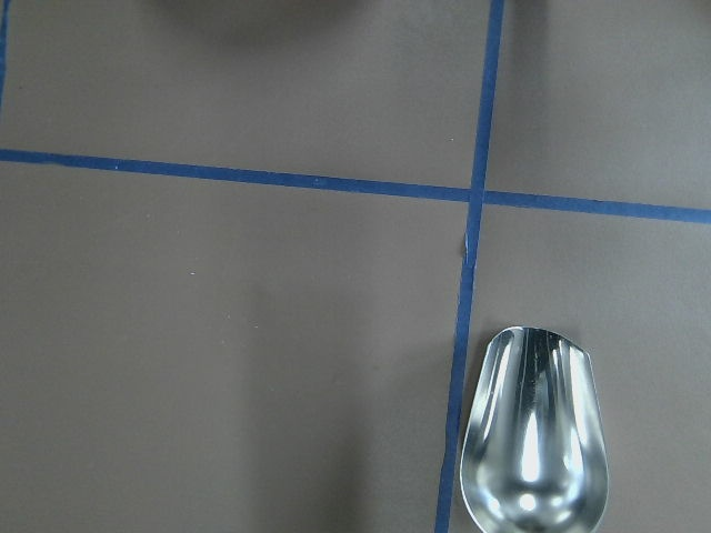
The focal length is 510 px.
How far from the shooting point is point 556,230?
386 mm

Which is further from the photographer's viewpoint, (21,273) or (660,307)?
(21,273)

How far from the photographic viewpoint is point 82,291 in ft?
1.371

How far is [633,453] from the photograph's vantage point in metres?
0.379

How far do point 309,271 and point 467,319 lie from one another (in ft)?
0.416

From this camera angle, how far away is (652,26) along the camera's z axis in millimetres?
383

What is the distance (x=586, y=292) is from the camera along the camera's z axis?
0.383 meters

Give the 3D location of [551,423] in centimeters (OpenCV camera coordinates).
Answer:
(13.9, 11.3, 36.4)

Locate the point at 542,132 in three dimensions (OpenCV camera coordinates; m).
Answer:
(0.142, -0.100, 0.388)

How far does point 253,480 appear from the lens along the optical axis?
15.81 inches

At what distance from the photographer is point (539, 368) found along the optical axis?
0.371 meters

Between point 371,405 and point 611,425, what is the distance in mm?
179

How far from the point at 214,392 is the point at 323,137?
22.0 centimetres

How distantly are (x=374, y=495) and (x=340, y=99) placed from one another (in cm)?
30.9

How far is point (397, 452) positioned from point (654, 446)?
19.0cm

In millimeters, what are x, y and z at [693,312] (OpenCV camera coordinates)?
(249, 35, 376)

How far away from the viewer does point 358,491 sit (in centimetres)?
39.4

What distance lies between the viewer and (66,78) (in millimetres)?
424

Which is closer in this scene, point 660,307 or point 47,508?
point 660,307

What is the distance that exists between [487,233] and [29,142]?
0.381 metres

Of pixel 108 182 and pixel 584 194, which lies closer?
pixel 584 194
